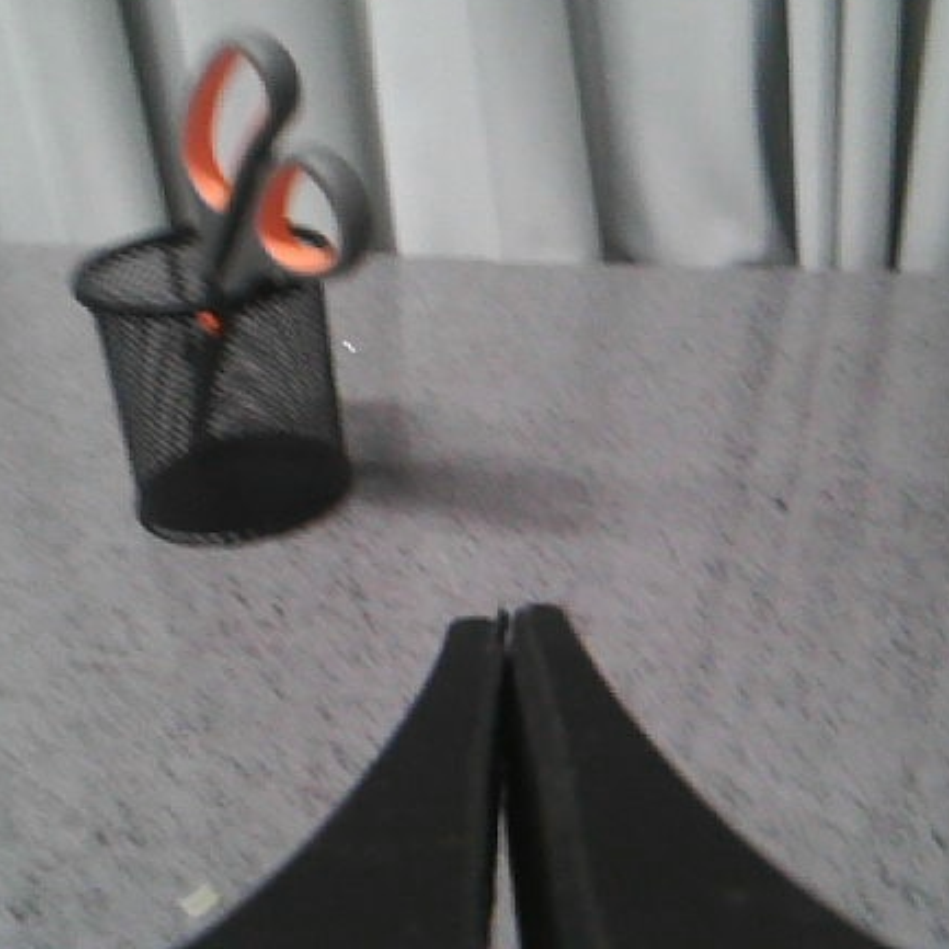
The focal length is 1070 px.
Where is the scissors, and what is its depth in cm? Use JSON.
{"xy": [253, 242], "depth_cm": 33.5}
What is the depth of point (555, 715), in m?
0.089
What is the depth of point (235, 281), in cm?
34.9
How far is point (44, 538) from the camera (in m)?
0.398
